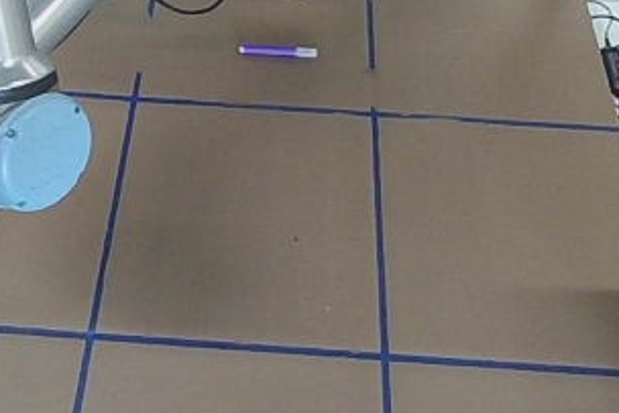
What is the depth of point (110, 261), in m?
1.088
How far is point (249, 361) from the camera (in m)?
1.004
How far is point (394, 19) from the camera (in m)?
1.364
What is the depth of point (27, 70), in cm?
69.2
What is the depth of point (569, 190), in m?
1.155
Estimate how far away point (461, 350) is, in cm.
101.0
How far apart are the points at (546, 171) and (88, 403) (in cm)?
76.9
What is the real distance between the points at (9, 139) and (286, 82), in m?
0.677
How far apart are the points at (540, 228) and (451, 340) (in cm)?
23.5
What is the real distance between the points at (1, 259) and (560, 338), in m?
0.796
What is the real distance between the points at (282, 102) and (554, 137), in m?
0.447
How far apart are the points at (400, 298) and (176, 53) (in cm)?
56.1
